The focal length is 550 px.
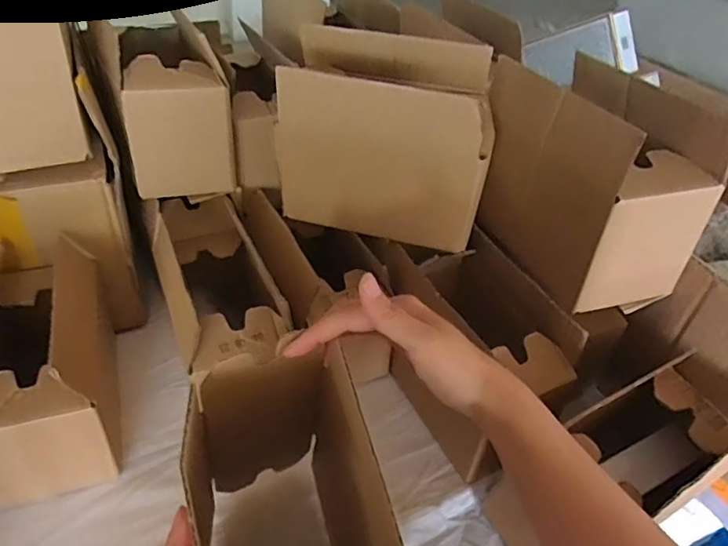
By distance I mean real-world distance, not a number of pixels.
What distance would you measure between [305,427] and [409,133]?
0.275 metres

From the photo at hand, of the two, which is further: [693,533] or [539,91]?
[693,533]

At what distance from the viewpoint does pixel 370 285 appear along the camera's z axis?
0.335 metres

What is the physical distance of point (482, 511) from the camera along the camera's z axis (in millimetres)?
507

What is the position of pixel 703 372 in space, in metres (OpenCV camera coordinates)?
(0.291, 0.085, 0.476)

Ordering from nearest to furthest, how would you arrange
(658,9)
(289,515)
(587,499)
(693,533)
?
1. (587,499)
2. (289,515)
3. (693,533)
4. (658,9)

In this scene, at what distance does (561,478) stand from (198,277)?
45.9cm

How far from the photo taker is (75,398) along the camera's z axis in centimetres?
42.3

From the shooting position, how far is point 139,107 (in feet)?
1.624

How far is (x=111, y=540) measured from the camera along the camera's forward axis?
462 millimetres

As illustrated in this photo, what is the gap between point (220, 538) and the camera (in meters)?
0.453

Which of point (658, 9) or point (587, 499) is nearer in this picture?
point (587, 499)

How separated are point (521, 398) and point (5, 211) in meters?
0.482

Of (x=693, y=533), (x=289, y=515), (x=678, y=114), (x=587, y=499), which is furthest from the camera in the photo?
(x=693, y=533)

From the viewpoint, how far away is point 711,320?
1.508ft

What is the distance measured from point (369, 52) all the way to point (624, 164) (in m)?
0.238

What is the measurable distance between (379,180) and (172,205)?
0.760ft

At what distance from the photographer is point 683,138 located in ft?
1.429

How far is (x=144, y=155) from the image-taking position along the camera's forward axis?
1.709ft

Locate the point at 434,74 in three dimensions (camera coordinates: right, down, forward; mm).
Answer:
(62, -174, 485)

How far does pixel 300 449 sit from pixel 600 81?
1.372 feet

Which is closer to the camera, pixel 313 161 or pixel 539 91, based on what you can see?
pixel 539 91

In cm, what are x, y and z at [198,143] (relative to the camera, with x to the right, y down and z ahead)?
(-15.8, -12.3, 52.7)
